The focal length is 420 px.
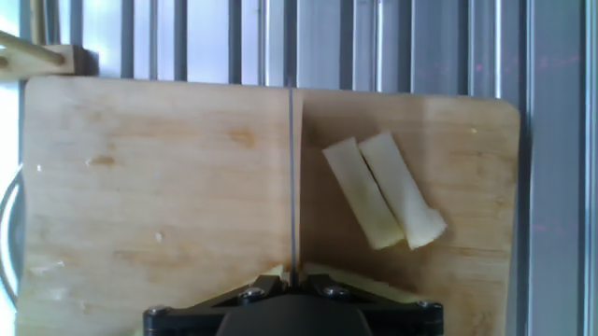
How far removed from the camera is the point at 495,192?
10.91 inches

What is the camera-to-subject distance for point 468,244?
10.98 inches

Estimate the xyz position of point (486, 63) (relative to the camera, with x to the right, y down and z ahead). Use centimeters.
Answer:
(12.4, -6.8, 28.5)

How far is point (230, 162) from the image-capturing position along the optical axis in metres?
0.29

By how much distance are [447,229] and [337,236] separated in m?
0.07

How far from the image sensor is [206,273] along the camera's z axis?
0.29 metres

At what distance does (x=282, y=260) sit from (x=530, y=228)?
6.56 inches

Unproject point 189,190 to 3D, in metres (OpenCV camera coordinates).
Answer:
(-0.079, 0.019, 0.297)

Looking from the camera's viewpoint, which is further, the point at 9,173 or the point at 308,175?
the point at 9,173

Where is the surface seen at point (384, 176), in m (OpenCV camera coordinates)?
(0.054, 0.008, 0.273)

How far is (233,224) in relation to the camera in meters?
0.29

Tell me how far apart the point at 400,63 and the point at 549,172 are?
0.401 feet

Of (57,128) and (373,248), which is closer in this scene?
(373,248)

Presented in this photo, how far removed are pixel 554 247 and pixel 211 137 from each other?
0.794ft

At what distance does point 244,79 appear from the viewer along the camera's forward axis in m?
0.30

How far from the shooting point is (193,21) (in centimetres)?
30.1

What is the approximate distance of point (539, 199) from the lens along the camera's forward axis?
0.923 feet

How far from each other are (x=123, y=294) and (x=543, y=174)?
0.30 metres

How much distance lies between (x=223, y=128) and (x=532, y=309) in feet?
0.79

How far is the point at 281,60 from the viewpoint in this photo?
11.65 inches

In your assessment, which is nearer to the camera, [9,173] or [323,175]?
[323,175]
